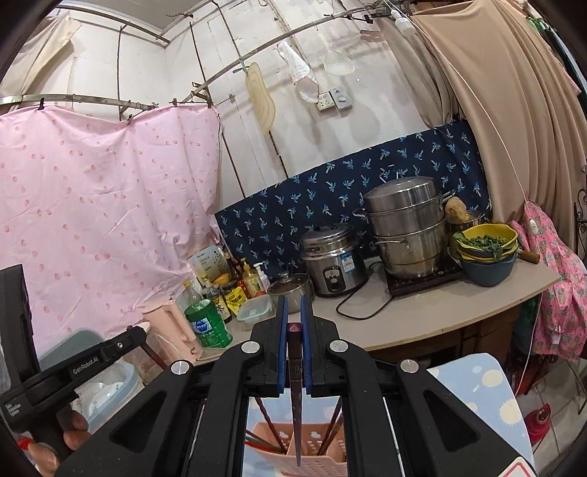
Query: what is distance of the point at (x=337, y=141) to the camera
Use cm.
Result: Roughly 106.4 centimetres.
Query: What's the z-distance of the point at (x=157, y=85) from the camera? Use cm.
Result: Roughly 97.4 centimetres.
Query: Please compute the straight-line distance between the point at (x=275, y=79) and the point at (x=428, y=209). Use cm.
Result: Roughly 106.6 centimetres.
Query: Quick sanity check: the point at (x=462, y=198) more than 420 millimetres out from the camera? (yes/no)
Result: Yes.
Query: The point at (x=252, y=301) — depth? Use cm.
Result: Roughly 97.8 centimetres.
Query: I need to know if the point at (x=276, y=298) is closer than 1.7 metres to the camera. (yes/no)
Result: Yes.
